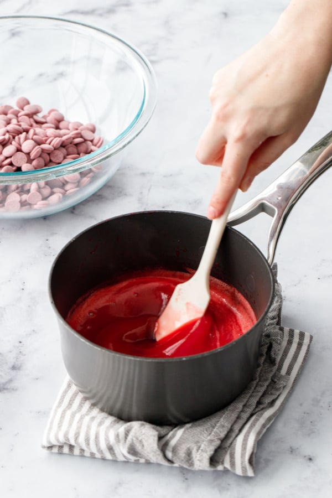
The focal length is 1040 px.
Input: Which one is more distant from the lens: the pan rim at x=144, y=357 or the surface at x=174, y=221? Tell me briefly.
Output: Farther: the surface at x=174, y=221
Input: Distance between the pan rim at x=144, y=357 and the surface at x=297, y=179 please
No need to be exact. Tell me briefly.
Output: Straight line: 22 cm.
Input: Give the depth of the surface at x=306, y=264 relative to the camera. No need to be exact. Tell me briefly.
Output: Looks like 99 cm.
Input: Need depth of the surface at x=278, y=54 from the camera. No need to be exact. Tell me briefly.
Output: Estimated at 76 cm.
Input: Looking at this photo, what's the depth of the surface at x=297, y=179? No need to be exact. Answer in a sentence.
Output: The surface at x=297, y=179 sits about 87 cm away.
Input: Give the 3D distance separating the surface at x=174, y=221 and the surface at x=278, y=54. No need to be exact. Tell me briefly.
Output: Roughly 18 cm.
